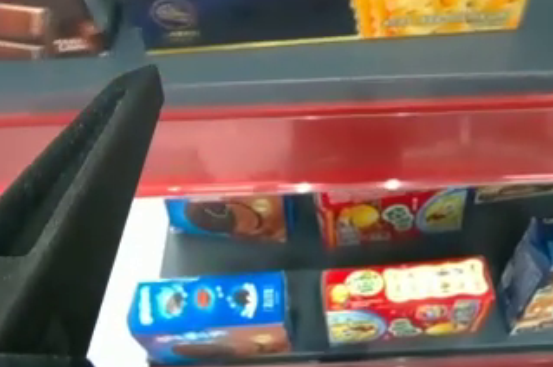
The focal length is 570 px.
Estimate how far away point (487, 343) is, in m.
0.523
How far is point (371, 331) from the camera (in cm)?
50.5
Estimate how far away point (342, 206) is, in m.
0.524
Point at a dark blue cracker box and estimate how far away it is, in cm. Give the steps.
Pixel: (203, 317)
Opposite edges: (129, 324), (286, 313)
Apparent span = sqrt((286 - 129)^2 + (324 - 313)^2) = 157 px
Real span: about 12.9 cm
Depth = focal length * real span / apparent span = 570 * 12.9 / 157 = 46.8 cm
